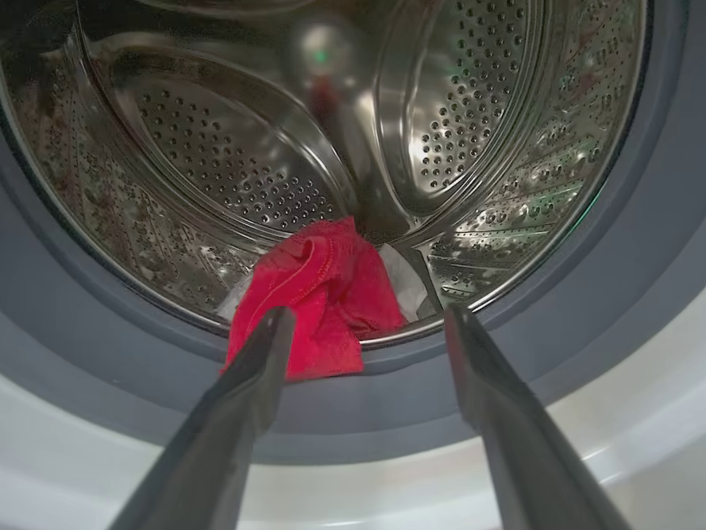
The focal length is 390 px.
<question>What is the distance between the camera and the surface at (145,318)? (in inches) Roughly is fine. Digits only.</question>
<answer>8</answer>
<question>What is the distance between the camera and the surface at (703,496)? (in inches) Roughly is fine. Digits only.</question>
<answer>10</answer>
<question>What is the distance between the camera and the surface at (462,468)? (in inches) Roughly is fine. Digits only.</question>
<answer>9</answer>
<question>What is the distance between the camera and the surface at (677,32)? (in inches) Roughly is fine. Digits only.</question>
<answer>5</answer>
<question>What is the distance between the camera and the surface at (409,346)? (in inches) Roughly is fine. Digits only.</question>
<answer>10</answer>
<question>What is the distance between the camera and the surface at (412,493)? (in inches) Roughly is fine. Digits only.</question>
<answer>10</answer>
